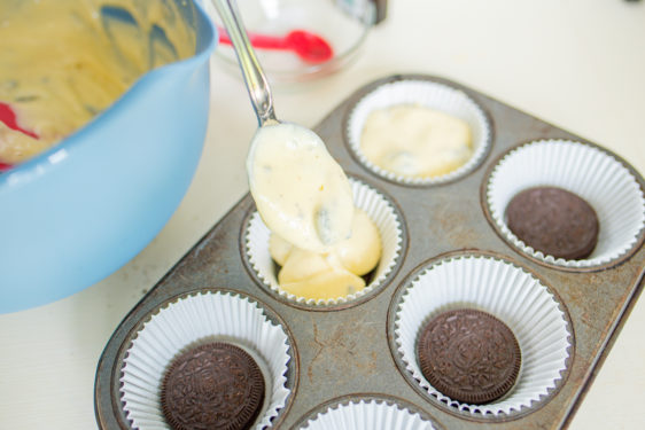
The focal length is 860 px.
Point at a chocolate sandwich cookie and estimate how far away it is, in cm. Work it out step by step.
Pixel: (468, 356)
Opposite edges: (420, 333), (517, 377)
Apparent size = sqrt((517 - 420)^2 + (377 - 333)^2) = 107 px
Physical size ≈ 4.4 cm
Distance from the camera = focal length * physical size / apparent size = 860 * 4.4 / 107 = 35.4 cm
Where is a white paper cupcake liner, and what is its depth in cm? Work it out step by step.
Pixel: (500, 304)
Opposite edges: (411, 283), (565, 364)
Apparent size = sqrt((565 - 411)^2 + (364 - 283)^2) = 174 px
Physical size ≈ 7.3 cm
Distance from the camera = focal length * physical size / apparent size = 860 * 7.3 / 174 = 36.1 cm
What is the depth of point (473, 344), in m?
0.355
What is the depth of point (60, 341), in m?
0.368
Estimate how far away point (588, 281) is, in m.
0.353
